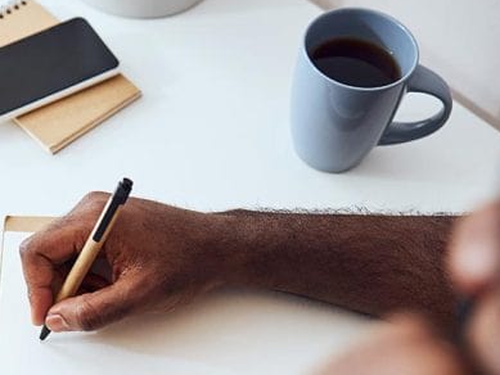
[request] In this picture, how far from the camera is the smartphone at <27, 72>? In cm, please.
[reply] 101.3 centimetres
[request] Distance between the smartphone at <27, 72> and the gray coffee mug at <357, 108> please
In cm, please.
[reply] 24.0 centimetres
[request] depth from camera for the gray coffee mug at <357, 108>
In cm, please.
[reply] 91.9 centimetres
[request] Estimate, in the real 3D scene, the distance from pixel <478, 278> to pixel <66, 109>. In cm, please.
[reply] 55.5 centimetres
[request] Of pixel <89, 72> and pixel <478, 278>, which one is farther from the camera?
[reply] pixel <89, 72>
